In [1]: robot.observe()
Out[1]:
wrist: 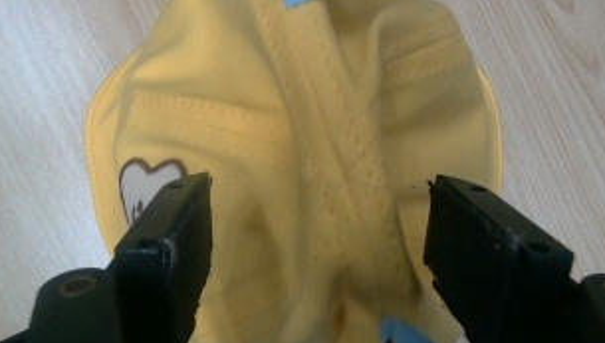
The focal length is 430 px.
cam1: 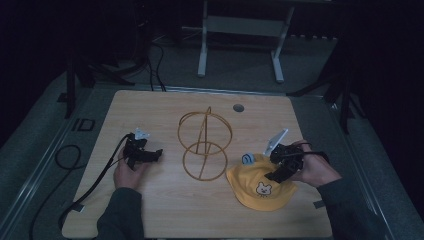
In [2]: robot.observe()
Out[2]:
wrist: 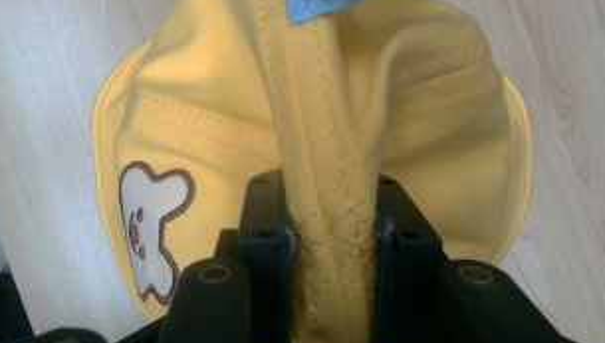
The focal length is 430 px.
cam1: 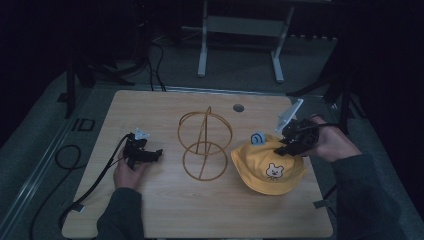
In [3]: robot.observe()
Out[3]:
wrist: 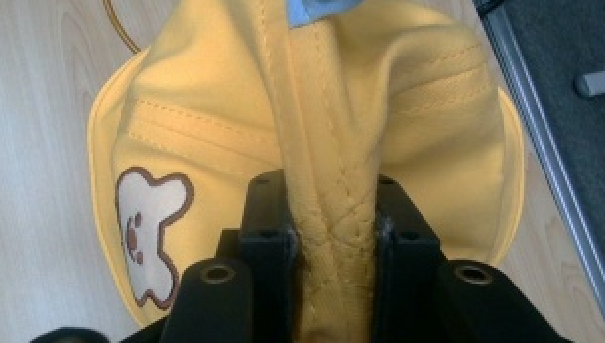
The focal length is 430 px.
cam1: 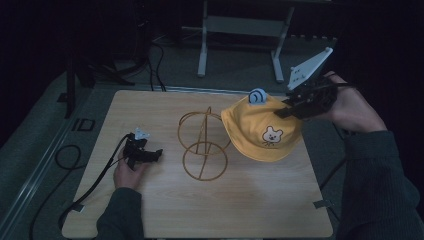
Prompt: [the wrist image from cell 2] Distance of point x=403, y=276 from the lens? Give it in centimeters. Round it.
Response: 8 centimeters

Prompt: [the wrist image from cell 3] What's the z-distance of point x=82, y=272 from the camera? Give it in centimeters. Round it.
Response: 38 centimeters

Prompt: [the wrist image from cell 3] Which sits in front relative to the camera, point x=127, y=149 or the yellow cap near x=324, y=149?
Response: The yellow cap near x=324, y=149

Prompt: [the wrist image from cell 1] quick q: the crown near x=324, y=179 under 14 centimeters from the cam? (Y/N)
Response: Y

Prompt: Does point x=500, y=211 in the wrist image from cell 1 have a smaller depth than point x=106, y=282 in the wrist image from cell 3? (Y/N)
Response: Y

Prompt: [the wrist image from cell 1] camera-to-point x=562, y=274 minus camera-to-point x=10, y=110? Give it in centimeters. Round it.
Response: -13 centimeters

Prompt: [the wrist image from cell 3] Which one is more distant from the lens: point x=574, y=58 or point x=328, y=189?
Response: Point x=574, y=58

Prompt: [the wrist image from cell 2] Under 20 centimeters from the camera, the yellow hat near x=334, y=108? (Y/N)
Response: Y

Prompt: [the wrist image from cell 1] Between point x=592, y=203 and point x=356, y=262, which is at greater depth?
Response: Point x=592, y=203

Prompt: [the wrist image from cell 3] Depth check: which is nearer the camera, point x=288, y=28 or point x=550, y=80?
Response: Point x=288, y=28

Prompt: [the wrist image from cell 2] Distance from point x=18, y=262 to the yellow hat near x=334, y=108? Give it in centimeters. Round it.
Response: 29 centimeters

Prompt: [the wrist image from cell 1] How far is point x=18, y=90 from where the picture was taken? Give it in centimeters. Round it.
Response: 20 centimeters

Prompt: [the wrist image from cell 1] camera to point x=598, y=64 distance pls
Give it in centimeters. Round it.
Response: 25 centimeters

